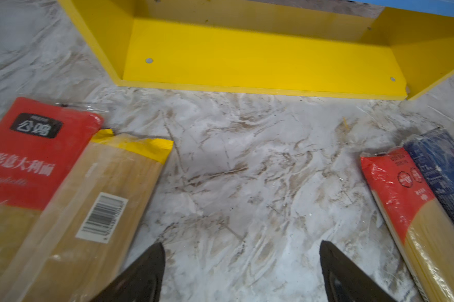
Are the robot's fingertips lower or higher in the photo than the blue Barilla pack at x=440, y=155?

Lower.

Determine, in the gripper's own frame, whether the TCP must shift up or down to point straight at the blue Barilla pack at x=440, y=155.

Down.

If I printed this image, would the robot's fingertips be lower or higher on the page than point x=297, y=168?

Lower.

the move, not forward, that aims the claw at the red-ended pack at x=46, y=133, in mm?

202 mm left, 26 mm up.

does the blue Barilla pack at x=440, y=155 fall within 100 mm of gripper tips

No.

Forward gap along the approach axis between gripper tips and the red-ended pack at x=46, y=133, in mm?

112 mm.

